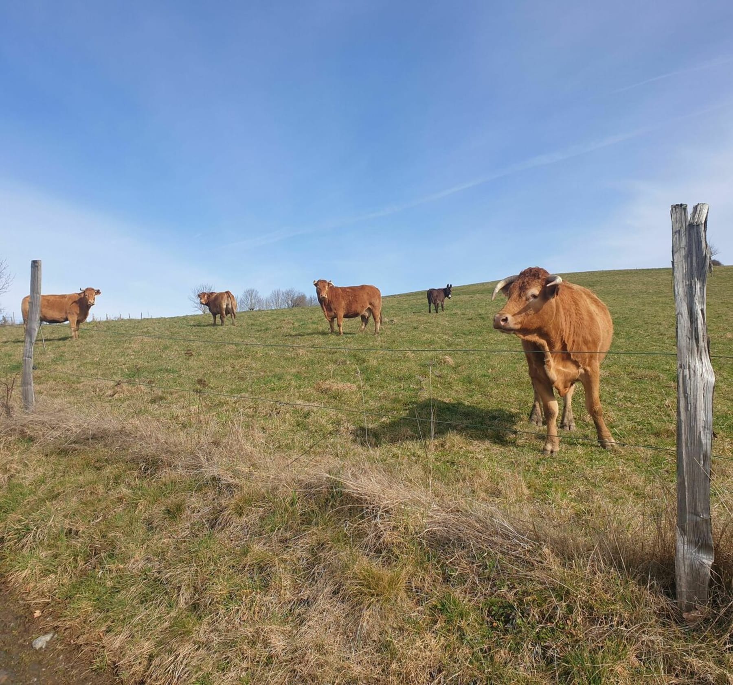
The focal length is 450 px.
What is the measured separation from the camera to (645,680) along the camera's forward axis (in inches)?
91.4

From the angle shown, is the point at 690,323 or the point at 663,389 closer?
the point at 690,323

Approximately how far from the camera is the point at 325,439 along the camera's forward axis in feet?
22.1

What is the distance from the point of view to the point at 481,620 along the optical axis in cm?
277

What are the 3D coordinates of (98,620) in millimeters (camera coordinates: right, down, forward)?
(-1924, 2003, 3205)

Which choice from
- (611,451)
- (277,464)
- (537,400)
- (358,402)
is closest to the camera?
(277,464)

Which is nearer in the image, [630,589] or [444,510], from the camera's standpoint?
[630,589]

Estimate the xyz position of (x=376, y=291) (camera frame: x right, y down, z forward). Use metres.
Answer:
(0.43, -2.24, 19.38)

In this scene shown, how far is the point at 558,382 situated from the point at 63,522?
19.5 ft

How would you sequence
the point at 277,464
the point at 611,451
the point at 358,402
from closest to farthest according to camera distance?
the point at 277,464, the point at 611,451, the point at 358,402

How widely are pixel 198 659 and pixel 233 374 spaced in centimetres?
925

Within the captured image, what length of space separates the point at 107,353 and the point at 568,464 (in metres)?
14.9

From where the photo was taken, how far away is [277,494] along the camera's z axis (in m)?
4.07

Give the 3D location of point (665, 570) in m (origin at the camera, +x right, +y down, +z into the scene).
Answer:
(1.87, 1.42, 2.79)

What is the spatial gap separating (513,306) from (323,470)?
125 inches

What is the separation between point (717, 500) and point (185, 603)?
465 cm

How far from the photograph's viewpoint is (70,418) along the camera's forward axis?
6074mm

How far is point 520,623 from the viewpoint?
2.67 m

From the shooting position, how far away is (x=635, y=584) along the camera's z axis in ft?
8.96

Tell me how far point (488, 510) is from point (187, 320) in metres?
27.3

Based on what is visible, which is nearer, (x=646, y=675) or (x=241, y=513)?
(x=646, y=675)

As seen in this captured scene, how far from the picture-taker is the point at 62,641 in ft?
10.3

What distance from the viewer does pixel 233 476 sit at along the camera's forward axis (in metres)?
4.45
